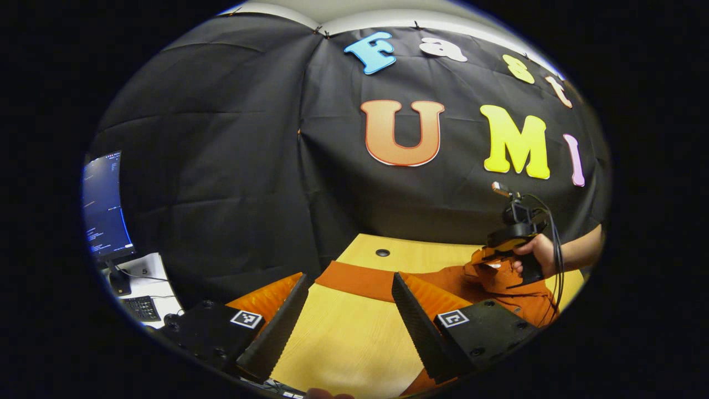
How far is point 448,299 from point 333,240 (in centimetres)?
74.8

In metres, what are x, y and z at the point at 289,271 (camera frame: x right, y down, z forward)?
(-0.286, 0.348, 0.702)

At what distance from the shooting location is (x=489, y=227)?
1.825ft

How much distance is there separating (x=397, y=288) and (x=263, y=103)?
77.8cm

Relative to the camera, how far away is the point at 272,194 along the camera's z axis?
636 millimetres

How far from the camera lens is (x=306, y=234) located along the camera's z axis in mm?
759

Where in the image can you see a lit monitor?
(102, 205)

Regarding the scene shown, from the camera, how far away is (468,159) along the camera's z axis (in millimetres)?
532

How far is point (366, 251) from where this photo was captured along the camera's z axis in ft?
2.064

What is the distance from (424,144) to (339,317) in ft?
2.146

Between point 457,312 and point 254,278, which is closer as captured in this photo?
point 457,312

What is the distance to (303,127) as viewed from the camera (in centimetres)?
68.5

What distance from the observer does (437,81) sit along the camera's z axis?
19.76 inches

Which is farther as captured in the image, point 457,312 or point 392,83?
point 392,83

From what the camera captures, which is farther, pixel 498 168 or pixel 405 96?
pixel 405 96

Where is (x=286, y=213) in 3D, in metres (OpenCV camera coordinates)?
(-0.272, 0.048, 0.685)

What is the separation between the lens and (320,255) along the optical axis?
83.1 centimetres

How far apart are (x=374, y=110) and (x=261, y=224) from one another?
0.675 meters

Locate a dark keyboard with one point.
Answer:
(141, 307)
